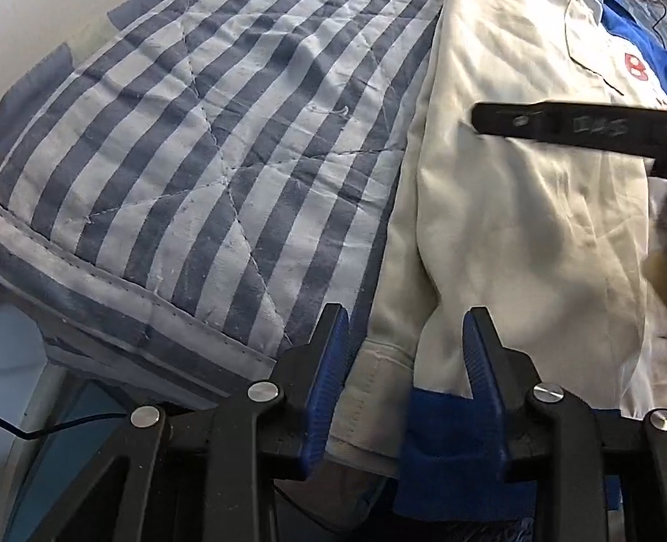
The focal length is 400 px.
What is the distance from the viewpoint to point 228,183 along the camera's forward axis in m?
0.16

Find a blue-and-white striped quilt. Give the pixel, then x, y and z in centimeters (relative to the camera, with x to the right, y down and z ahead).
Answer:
[221, 118], at (-5.4, -6.8, 17.0)

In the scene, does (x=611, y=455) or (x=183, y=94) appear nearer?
(x=611, y=455)

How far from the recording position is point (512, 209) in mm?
160

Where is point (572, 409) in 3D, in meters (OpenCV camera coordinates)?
(0.046, 0.030, 0.067)

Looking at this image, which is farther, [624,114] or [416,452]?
[416,452]

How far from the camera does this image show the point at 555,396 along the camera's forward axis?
2.82 inches

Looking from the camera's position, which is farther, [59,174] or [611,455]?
[59,174]

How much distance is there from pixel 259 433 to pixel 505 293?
0.377 feet

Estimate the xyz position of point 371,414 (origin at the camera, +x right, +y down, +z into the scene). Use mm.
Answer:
(13, 56, 148)

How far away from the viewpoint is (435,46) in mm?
226

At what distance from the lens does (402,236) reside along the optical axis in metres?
0.17

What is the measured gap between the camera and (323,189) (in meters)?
0.17

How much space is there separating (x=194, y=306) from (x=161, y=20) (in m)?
0.16

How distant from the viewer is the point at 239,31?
18.8cm

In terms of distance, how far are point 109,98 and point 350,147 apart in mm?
124

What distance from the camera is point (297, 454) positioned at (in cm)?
7.1

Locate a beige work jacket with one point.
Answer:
[525, 170]

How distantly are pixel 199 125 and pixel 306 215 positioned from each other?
0.211 ft
